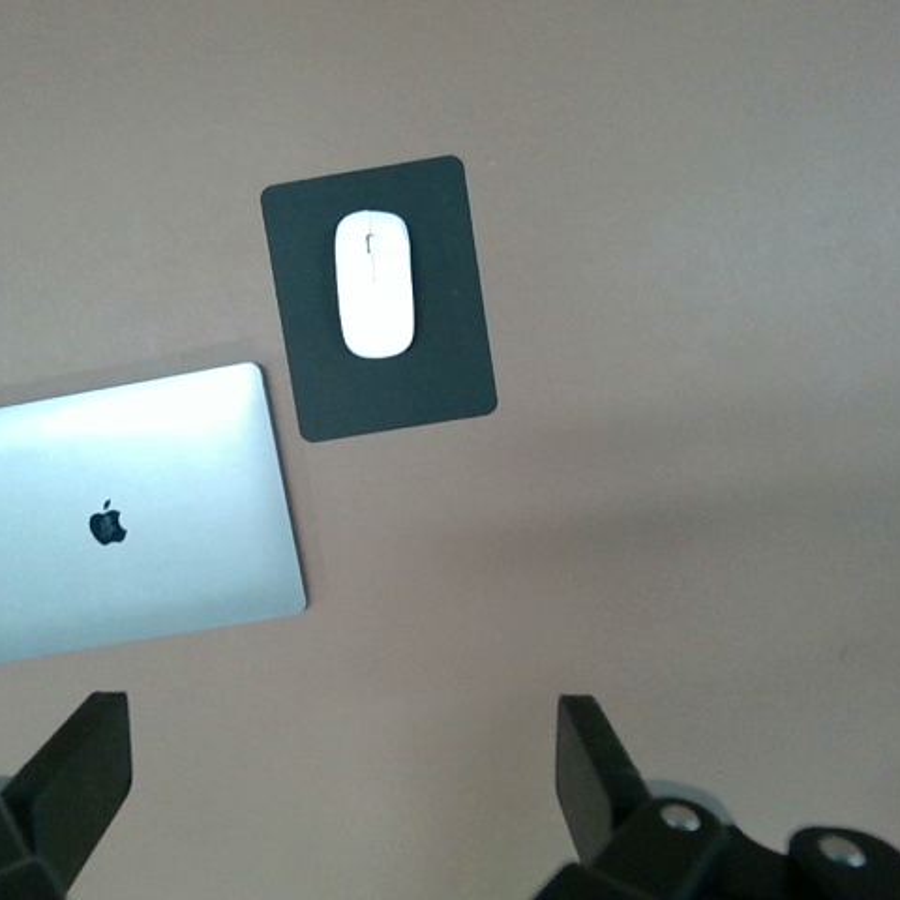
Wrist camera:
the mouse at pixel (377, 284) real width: 5.8 centimetres
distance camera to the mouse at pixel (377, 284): 55.6 centimetres
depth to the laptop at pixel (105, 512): 59.9 centimetres
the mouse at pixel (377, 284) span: 11.2 centimetres
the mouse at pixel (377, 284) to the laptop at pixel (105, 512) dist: 29.1 centimetres
